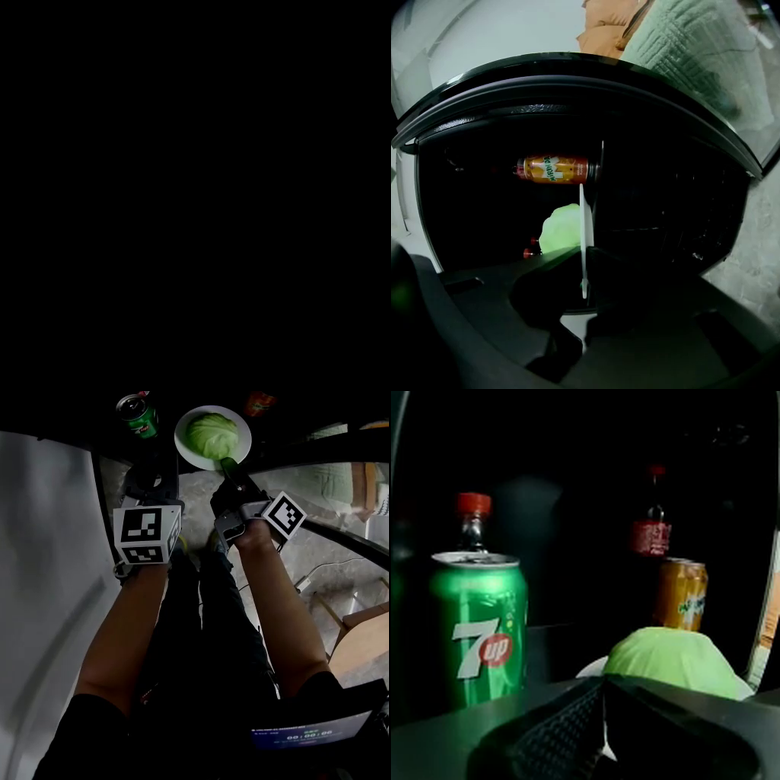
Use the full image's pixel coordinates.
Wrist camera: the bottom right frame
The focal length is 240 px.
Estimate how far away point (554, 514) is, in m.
0.34
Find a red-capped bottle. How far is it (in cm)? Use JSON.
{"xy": [471, 521], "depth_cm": 18.3}
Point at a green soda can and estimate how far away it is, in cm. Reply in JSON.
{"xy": [479, 629], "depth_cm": 11.4}
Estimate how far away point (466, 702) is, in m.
0.11
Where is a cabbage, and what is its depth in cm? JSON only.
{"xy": [675, 661], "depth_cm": 13.9}
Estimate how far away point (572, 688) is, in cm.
9.3
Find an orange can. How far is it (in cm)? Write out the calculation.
Location: (683, 594)
Edges: (657, 590), (705, 597)
Span in pixels = √((705 − 657)² + (597 − 590)²) = 49 px
Actual span ≈ 5.6 cm
Distance from the camera = focal length × actual span ÷ span in pixels = 240 × 5.6 ÷ 49 = 27.4 cm
